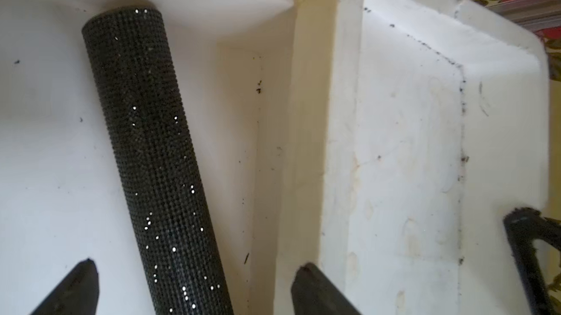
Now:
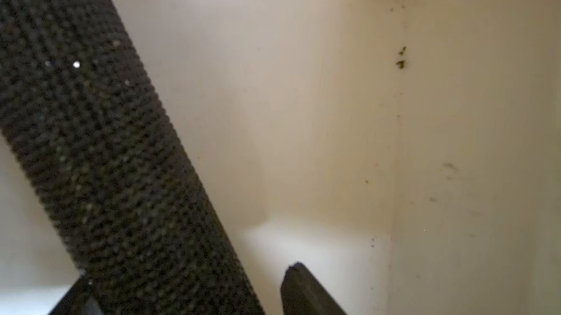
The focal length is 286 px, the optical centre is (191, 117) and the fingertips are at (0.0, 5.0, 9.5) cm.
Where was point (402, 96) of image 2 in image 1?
[260, 109]
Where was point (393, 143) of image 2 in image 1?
[252, 142]
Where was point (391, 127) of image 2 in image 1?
[254, 127]
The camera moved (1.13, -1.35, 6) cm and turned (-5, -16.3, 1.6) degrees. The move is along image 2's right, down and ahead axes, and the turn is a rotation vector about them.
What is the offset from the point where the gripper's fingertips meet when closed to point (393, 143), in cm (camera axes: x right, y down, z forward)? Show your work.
Match in image 1: (252, 142)
Lens distortion: small
Corrected for the turn = (252, 142) rotated by (5, 16.3, -1.6) degrees = (345, 115)
Parallax in x = 345 - 393 = -48 px
Pixels from centre = 345 - 191 = 154 px
Depth = (focal length * move right - pixels from centre * move ahead) / parallax = (286 * 1.13 - 154 * 6) / (-48) = (323.18 - 924) / (-48) = -600.82 / (-48) = 12.5 cm
Right of the camera = (x - centre x) * depth / focal length = (393 - 191) * 12.5 / 286 = 8.8 cm
Down from the camera = (y - centre y) * depth / focal length = (143 - 117) * 12.5 / 286 = 1.1 cm
Offset = (right, down, depth) - fingertips = (8.8, 1.1, 12.5) - (0.0, 5.0, 9.5) = (8.8, -3.9, 3.0) cm
Between the fingers? no
